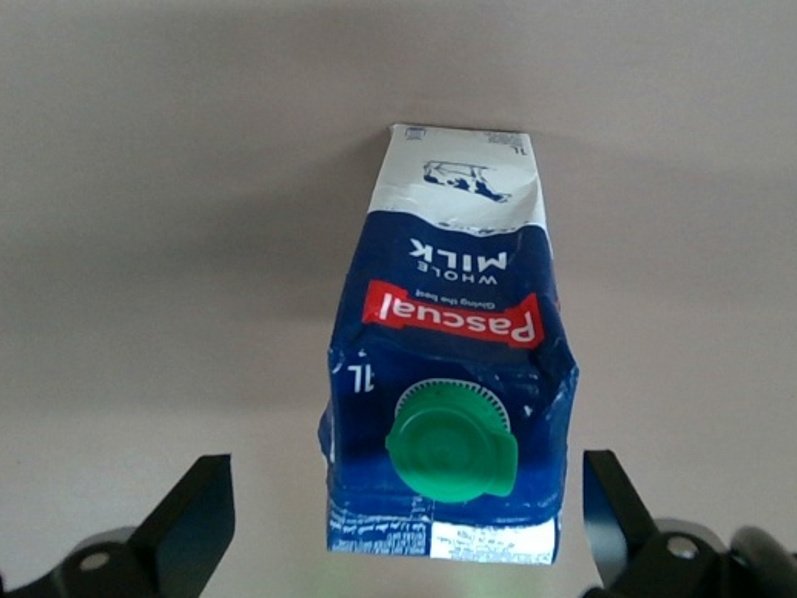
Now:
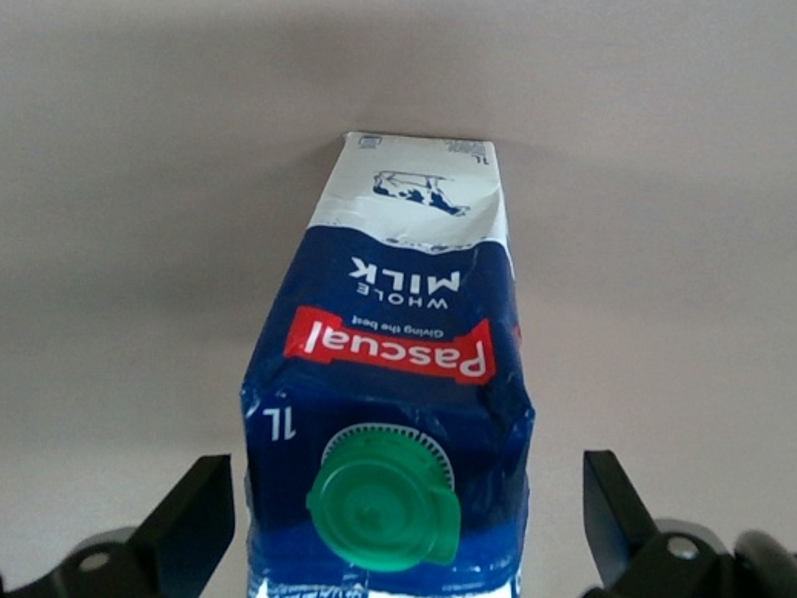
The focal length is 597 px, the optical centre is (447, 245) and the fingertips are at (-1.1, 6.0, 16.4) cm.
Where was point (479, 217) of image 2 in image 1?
[521, 203]
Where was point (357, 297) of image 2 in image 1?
[417, 273]
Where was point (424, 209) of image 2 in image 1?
[470, 196]
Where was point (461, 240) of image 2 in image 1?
[505, 224]
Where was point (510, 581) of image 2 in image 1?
[554, 518]
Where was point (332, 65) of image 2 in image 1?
[377, 61]
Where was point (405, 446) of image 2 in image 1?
[470, 397]
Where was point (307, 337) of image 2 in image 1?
[381, 306]
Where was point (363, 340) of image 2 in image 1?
[426, 310]
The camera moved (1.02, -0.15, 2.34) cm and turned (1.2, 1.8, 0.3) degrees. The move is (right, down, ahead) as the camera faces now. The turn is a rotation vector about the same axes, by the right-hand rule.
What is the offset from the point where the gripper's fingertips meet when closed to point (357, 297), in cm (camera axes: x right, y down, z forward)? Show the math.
In image 1: (417, 273)
Lens distortion: small
Without the rotation = (417, 273) rotated by (-1.2, -1.8, -0.3) degrees = (398, 286)
Parallax in x = 398 − 357 = 41 px
Pixels from centre = 398 − 447 = -49 px
Depth = (focal length × move right − pixels from centre × move ahead) ÷ parallax = (597 × 1.02 − (-49) × 2.34) ÷ 41 = (608.94 − (-114.66)) ÷ 41 = 723.6 ÷ 41 = 17.6 cm
Right of the camera = (x − centre x) × depth ÷ focal length = (357 − 447) × 17.6 ÷ 597 = -2.7 cm
Down from the camera = (y − centre y) × depth ÷ focal length = (297 − 245) × 17.6 ÷ 597 = 1.5 cm
From the fingertips = (right, down, depth) − fingertips = (-2.7, 1.5, 17.6) − (-1.1, 6.0, 16.4) = (-1.6, -4.5, 1.2) cm
Would the fingertips close on that exact spot? no
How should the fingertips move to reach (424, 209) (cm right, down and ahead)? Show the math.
In image 1: (470, 196)
Lens distortion: small
Without the rotation = (470, 196) rotated by (-1.2, -1.8, -0.3) degrees = (451, 209)
Parallax in x = 451 − 424 = 27 px
Pixels from centre = 451 − 447 = 4 px
Depth = (focal length × move right − pixels from centre × move ahead) ÷ parallax = (597 × 1.02 − 4 × 2.34) ÷ 27 = (608.94 − 9.36) ÷ 27 = 599.58 ÷ 27 = 22.2 cm
Right of the camera = (x − centre x) × depth ÷ focal length = (424 − 447) × 22.2 ÷ 597 = -0.9 cm
Down from the camera = (y − centre y) × depth ÷ focal length = (209 − 245) × 22.2 ÷ 597 = -1.3 cm
From the fingertips = (right, down, depth) − fingertips = (-0.9, -1.3, 22.2) − (-1.1, 6.0, 16.4) = (0.2, -7.3, 5.8) cm
Would the fingertips close on that exact spot? no
